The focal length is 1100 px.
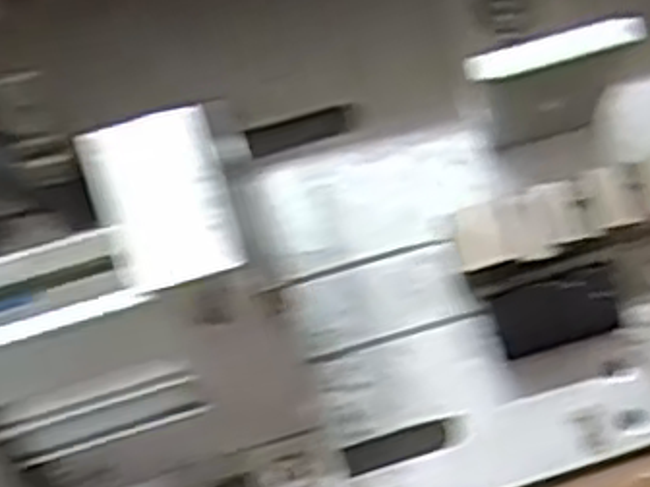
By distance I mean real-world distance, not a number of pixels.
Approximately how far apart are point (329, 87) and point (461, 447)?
0.11 m

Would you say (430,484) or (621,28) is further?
(430,484)

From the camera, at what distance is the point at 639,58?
0.30m

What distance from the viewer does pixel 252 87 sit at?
12.55 inches

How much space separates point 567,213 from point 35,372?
0.13 meters

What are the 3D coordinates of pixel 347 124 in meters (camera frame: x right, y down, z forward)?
(0.007, -0.032, 0.314)

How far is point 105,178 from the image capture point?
0.25 m

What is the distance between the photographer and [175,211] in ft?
0.79

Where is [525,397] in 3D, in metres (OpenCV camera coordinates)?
(0.054, 0.041, 0.292)

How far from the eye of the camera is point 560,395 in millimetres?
291

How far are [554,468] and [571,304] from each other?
4.6 cm

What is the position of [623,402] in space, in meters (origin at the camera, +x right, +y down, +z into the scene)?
(0.081, 0.043, 0.289)

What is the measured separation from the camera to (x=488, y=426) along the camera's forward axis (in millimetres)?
292

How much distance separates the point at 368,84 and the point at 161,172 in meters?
0.09

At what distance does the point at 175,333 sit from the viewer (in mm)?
247

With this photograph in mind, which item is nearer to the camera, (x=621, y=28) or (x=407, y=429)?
(x=621, y=28)

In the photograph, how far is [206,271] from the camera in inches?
9.37

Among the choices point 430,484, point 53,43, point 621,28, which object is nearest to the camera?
point 621,28

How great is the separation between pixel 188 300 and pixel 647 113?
0.14m

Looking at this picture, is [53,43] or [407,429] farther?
[53,43]

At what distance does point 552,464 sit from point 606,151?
0.09 m

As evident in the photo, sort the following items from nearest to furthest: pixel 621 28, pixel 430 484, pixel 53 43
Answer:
pixel 621 28 → pixel 430 484 → pixel 53 43

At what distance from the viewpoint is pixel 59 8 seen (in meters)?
0.41
